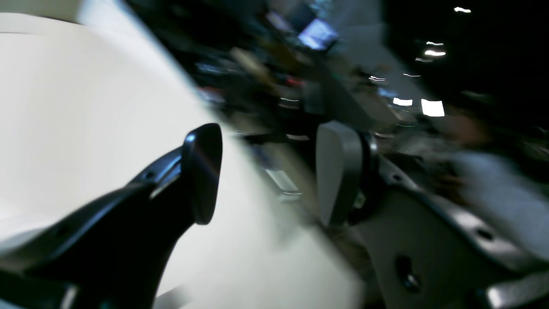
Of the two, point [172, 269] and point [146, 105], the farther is point [146, 105].
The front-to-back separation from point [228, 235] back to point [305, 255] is 9.3 centimetres.
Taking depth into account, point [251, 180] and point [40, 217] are 34.0 centimetres apart.
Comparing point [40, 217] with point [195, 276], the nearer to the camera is point [40, 217].
